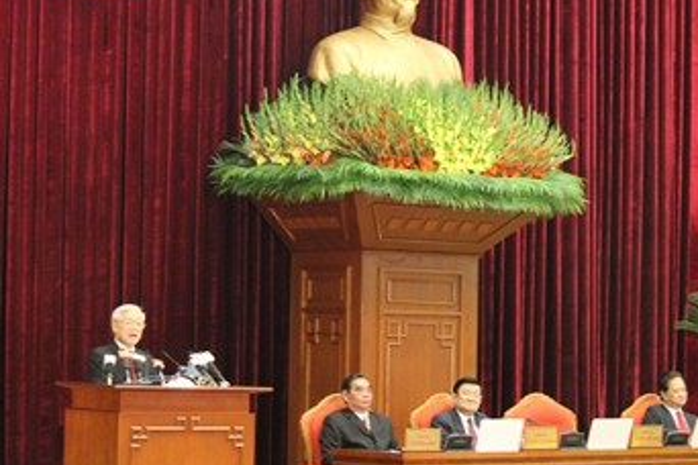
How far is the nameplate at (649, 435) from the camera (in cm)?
982.0
